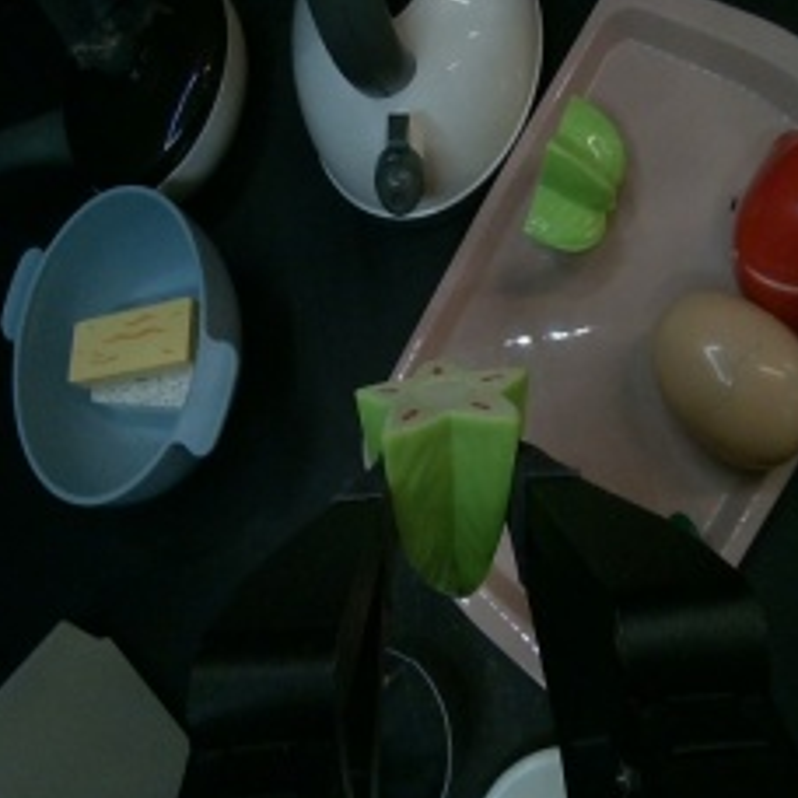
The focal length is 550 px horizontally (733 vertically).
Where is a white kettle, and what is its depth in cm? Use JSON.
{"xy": [411, 40], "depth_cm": 23.1}
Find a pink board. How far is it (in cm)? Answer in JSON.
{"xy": [691, 75], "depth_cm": 25.8}
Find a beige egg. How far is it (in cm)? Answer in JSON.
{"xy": [743, 372], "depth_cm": 20.2}
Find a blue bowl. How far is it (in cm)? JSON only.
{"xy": [33, 320], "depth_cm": 28.2}
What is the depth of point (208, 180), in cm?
32.3
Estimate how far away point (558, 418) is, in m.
0.254
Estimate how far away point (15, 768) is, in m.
0.211
